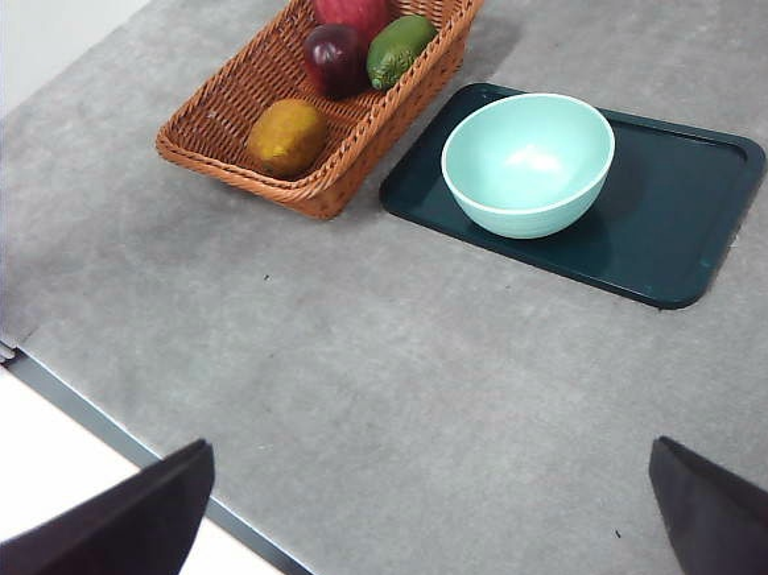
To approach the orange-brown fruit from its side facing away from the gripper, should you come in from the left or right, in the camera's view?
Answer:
Left
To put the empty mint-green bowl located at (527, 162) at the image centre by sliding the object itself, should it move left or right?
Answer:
Left
